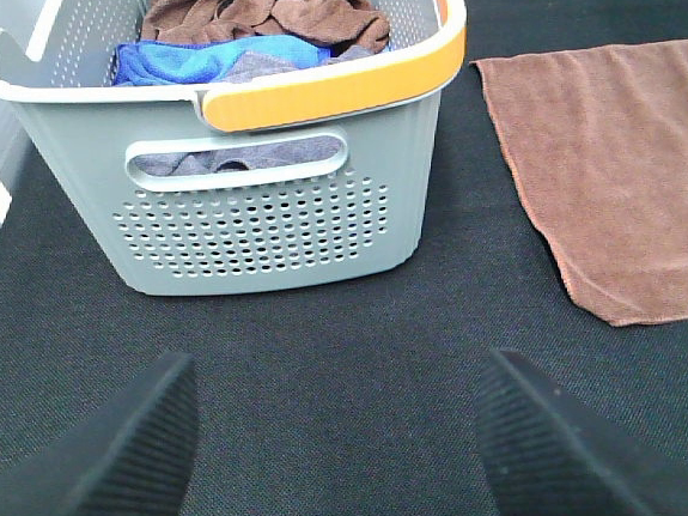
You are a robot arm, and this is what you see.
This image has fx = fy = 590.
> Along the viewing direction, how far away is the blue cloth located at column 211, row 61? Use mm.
471 mm.
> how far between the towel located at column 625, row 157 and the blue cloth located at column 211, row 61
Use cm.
35.4 cm.
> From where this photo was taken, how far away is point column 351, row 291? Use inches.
17.1 in.
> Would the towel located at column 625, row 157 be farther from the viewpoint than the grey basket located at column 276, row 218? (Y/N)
Y.
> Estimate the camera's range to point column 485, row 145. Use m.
0.524 m.
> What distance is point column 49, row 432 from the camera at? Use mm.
378 mm.
